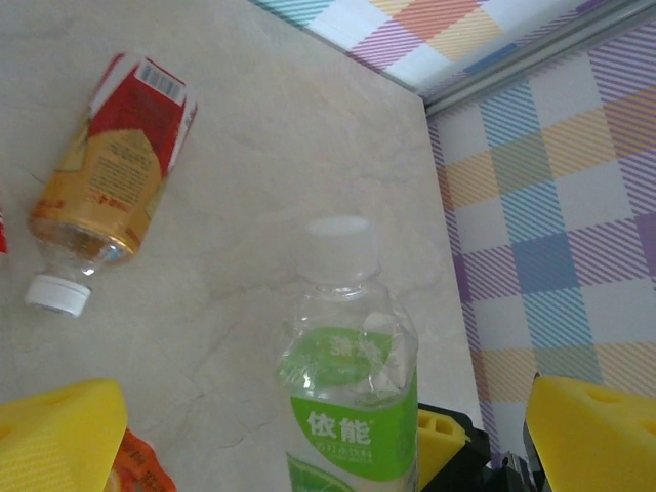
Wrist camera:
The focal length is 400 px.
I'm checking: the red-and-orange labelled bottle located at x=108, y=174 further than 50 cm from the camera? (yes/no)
No.

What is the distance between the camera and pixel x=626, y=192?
The camera is separated from pixel x=626, y=192 by 58.0 cm.

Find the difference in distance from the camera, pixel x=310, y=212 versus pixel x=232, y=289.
The depth of pixel x=310, y=212 minus the depth of pixel x=232, y=289 comes out to 9.6 cm.

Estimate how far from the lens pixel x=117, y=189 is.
In this image, the depth of pixel x=117, y=189 is roughly 25.0 cm.

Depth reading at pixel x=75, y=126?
The camera is separated from pixel x=75, y=126 by 30.1 cm.

